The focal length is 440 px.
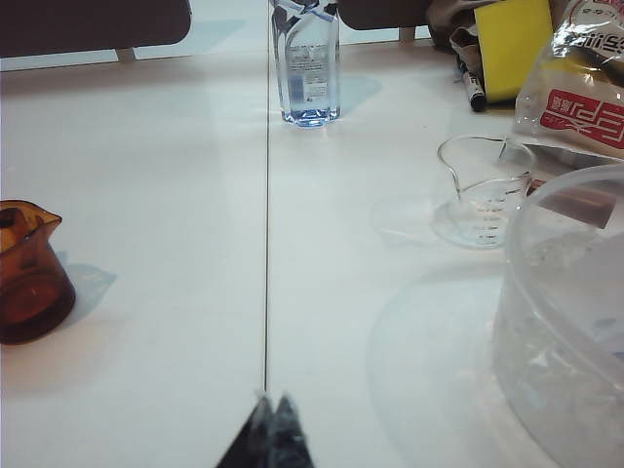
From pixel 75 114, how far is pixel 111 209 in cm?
21.6

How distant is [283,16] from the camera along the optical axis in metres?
0.390

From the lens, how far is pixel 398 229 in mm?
313

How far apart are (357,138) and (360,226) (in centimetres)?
13.7

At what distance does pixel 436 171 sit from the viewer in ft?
1.220

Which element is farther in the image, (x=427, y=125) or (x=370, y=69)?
(x=370, y=69)

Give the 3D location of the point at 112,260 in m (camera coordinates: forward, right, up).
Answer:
(0.302, -0.139, -0.019)

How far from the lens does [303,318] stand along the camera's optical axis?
25.4 centimetres

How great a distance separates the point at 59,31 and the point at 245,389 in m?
0.592

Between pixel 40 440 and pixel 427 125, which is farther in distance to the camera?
pixel 427 125

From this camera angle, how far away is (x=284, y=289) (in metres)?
0.272

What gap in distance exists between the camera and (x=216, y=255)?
0.300 metres

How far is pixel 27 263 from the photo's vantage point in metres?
0.233

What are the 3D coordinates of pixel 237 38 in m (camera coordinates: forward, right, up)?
(0.703, -0.126, 0.306)

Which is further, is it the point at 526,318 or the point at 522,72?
the point at 522,72

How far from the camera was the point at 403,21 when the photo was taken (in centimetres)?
62.6

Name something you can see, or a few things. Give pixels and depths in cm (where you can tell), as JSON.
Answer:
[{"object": "clear plastic tub", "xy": [565, 312]}, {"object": "clear beaker", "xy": [483, 190]}, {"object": "amber cup", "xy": [29, 274], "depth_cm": 23.7}]
